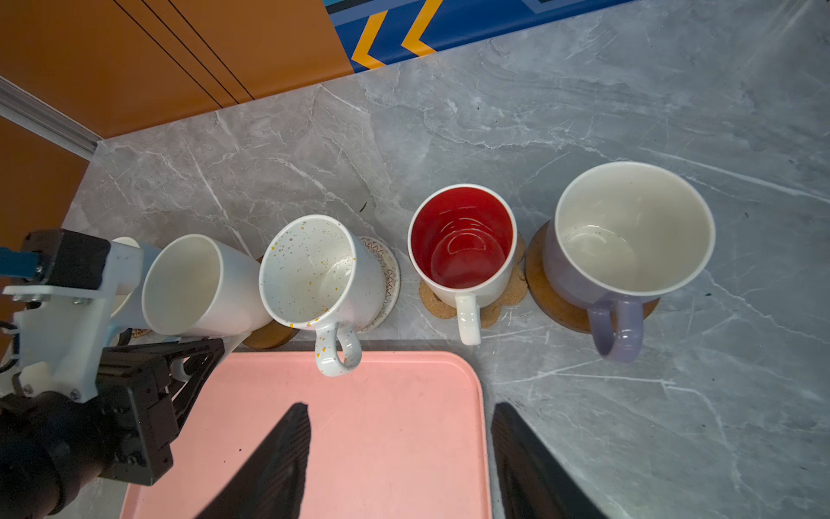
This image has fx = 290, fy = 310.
With respect to the TCP, which is closer, the plain white cup at (198, 288) or the red-inside cup at (463, 242)?

red-inside cup

Is the fingertip distance to the speckled cup at (314, 269) shorter than 50 cm? (yes/no)

yes

Compute the distance along the gripper's forward axis from the finger tips to the lavender cup at (629, 234). Give it in cm. Leave out the unit.

16.3

Ignoring left-right and up-down, how far ahead of the fingers along the gripper's axis is the brown coaster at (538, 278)? Give it in cm. Leave out the unit.

17.0

how much left or right till im lined up with the brown coaster
Give it in cm.

right 12.8

